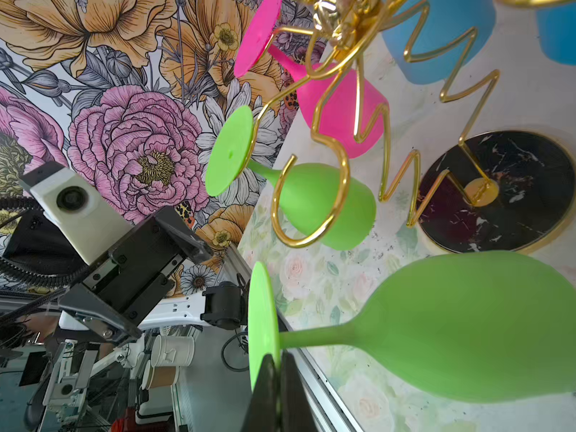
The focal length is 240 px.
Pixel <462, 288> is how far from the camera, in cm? It's roughly 12.5 cm from the lens.
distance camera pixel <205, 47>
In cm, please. That's 63.4 cm.
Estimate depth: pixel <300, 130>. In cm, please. I'd estimate 70.7 cm.
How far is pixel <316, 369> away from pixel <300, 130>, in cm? ~56.0 cm
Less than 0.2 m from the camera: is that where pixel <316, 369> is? No.
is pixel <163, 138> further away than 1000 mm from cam No.
